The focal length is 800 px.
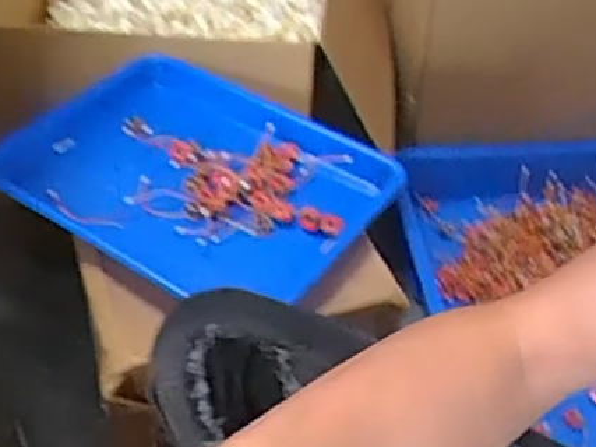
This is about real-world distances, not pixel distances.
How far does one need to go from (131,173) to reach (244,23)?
0.609 meters

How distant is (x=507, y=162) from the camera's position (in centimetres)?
121.1

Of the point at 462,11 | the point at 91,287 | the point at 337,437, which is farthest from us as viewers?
the point at 462,11

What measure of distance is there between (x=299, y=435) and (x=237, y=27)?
1046 mm

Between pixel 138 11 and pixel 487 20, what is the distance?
53.6 centimetres

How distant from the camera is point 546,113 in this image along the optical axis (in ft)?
3.893

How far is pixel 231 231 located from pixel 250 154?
0.102 meters

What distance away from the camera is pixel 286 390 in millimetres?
417

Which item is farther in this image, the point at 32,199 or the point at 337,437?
the point at 32,199

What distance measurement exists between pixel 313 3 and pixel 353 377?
38.15 inches

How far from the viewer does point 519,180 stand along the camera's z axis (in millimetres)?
1215

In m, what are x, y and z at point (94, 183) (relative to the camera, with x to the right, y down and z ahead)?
(-0.194, -0.038, 0.772)

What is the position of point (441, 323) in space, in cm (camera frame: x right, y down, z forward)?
(7.6, 5.3, 42.2)

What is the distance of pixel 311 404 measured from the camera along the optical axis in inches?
14.15

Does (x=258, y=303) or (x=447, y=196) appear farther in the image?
(x=447, y=196)

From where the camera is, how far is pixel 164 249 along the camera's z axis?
2.348 feet

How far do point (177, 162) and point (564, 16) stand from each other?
1.979 feet

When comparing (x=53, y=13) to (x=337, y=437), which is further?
(x=53, y=13)

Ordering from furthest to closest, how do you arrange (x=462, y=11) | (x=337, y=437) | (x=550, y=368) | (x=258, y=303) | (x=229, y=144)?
(x=462, y=11) → (x=229, y=144) → (x=258, y=303) → (x=550, y=368) → (x=337, y=437)

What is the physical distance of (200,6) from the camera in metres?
1.323

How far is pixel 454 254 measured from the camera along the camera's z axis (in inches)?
46.01

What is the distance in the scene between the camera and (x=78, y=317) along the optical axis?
111.8 centimetres

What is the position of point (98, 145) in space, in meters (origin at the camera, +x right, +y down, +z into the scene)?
(-0.198, -0.077, 0.803)
